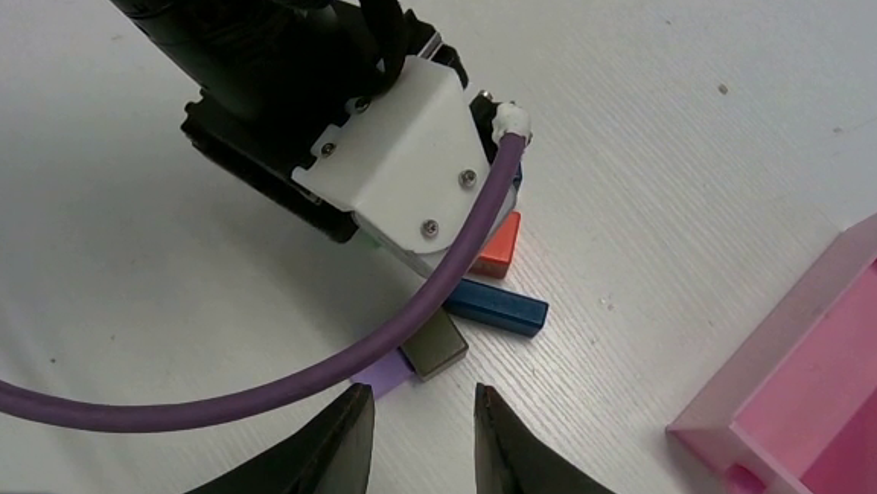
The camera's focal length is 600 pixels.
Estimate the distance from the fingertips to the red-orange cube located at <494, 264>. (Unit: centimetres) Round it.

18 centimetres.

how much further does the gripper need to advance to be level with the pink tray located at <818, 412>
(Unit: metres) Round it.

0.09 metres.

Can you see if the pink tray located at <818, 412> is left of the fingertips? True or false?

False.

